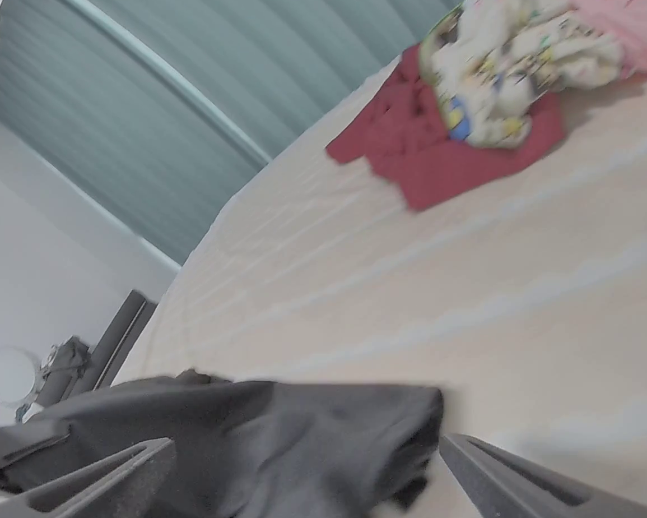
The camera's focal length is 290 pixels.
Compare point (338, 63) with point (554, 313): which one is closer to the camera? point (554, 313)
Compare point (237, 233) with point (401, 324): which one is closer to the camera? point (401, 324)
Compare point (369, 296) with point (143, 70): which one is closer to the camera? point (369, 296)
